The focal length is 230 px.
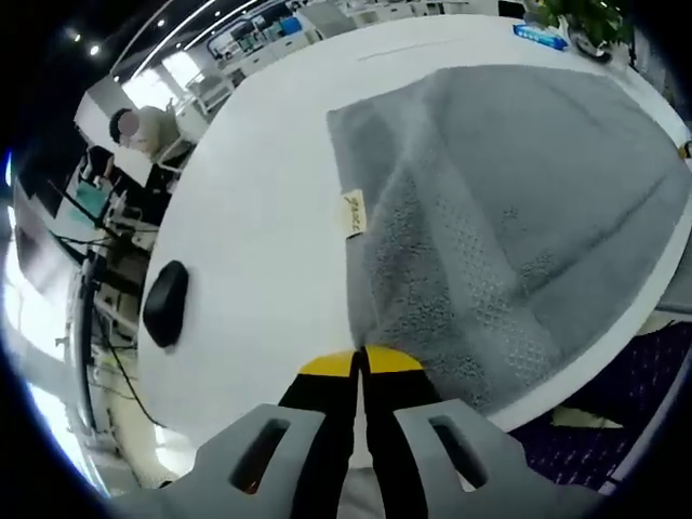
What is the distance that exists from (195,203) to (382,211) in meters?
0.297

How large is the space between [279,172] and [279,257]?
0.107 m

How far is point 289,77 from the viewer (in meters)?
0.435

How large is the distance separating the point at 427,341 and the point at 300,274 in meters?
0.098

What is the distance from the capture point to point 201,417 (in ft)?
0.431

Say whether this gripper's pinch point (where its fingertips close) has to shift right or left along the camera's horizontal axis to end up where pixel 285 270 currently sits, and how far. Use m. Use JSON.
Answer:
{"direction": "left", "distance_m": 0.049}

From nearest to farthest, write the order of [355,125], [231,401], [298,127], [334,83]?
1. [231,401]
2. [355,125]
3. [298,127]
4. [334,83]

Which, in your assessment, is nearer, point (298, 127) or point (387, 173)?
point (387, 173)

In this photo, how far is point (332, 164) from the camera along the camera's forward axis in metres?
0.203

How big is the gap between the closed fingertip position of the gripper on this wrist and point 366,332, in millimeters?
10

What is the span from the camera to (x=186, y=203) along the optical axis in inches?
11.91

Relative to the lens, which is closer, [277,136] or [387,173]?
[387,173]

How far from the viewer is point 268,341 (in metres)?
0.146

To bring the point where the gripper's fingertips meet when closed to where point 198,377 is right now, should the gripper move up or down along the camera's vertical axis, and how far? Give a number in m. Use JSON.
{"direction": "down", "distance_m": 0.066}

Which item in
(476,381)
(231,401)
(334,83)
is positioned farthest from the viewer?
(334,83)

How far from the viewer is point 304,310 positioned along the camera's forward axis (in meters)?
0.148

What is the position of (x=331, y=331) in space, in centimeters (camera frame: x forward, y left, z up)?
(13.6, 1.4, -4.9)

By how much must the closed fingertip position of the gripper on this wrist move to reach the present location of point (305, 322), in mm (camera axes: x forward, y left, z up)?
(20, 30, 4)

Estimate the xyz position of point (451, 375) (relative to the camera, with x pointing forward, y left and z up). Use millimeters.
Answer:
(99, -50, -65)

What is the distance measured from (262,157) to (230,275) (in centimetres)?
16.1

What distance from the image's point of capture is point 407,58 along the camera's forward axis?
290 millimetres

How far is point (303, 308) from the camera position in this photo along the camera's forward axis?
5.87 inches

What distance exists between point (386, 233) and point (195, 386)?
0.720ft

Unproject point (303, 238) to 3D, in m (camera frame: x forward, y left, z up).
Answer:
(0.175, 0.040, 0.010)

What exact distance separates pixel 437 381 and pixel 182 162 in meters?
1.970

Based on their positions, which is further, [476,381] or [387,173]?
[387,173]

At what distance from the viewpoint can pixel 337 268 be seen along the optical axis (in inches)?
6.05
